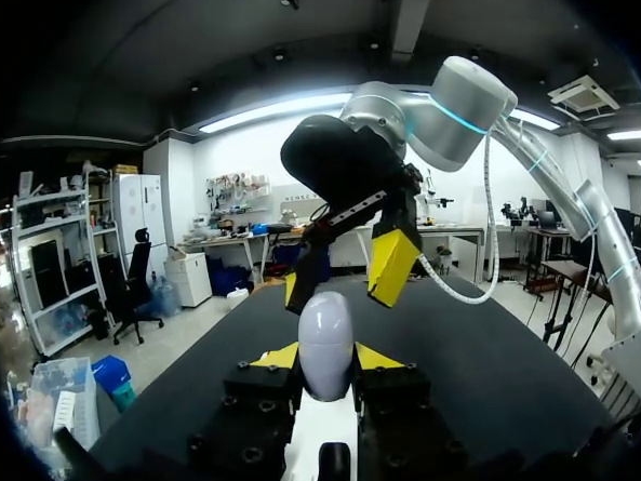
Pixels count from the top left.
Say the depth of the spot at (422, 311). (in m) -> 0.466 m
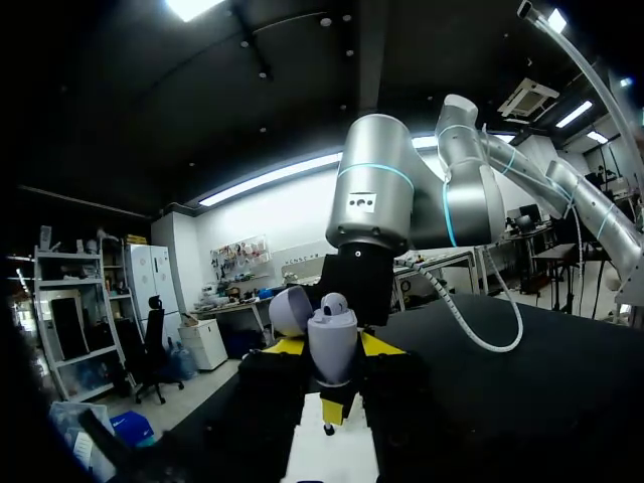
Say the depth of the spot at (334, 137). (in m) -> 2.975 m
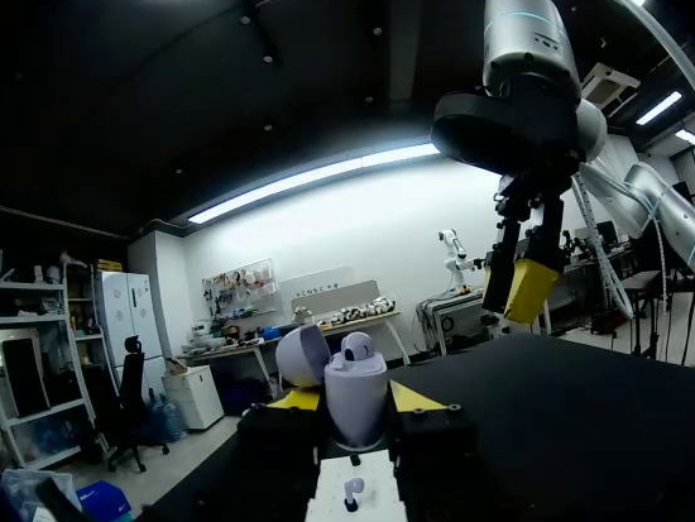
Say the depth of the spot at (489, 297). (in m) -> 0.194 m
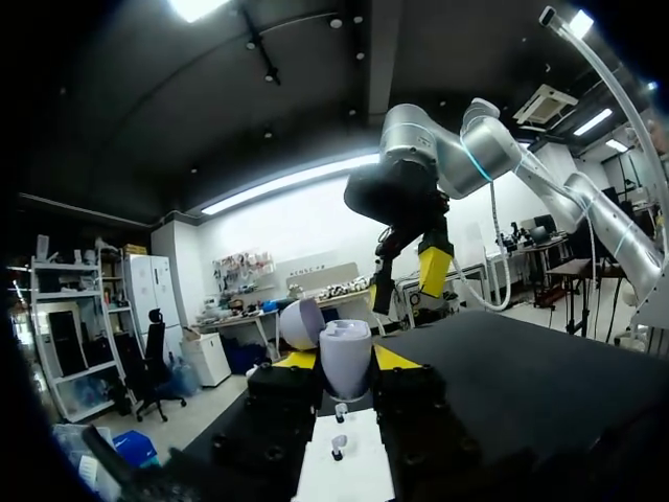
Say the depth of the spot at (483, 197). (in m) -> 3.033 m
